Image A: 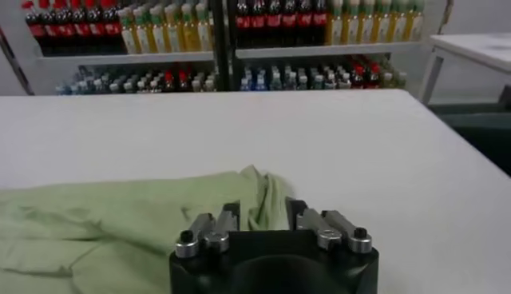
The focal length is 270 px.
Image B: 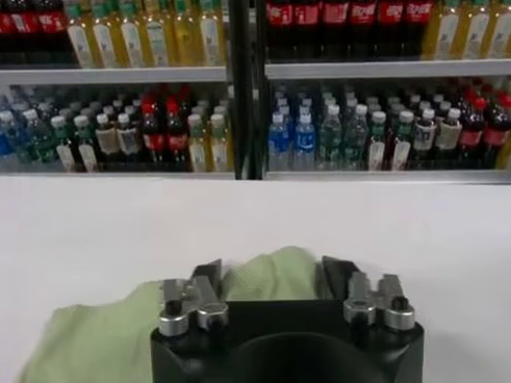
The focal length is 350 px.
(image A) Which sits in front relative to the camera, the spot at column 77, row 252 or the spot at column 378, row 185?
spot at column 77, row 252
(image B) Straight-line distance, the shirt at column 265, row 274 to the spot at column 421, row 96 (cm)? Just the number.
109.9
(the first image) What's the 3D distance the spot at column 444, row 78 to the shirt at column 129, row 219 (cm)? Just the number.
240.1
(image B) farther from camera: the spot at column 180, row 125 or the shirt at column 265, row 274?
spot at column 180, row 125
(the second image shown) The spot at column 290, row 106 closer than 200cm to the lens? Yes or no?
yes
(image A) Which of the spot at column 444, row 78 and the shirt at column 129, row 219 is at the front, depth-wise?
shirt at column 129, row 219
